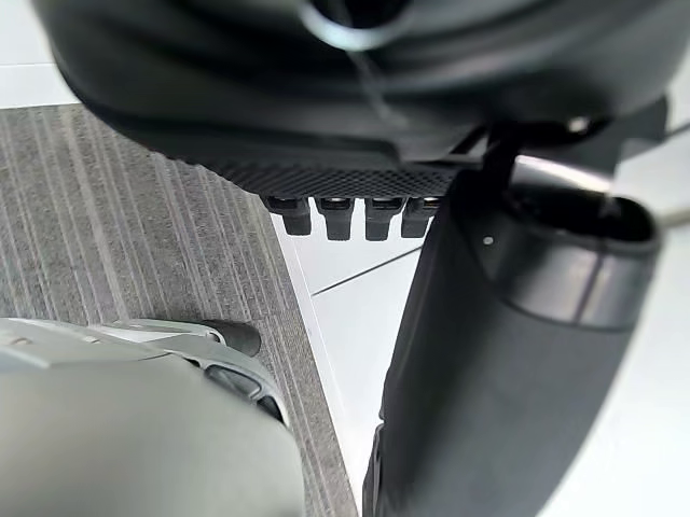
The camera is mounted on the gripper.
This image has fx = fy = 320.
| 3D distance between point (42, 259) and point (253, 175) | 62 cm |
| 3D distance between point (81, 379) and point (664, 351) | 27 cm |
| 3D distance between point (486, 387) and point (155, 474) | 13 cm |
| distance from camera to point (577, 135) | 4 cm |
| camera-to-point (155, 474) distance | 12 cm |
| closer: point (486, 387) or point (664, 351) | point (486, 387) |
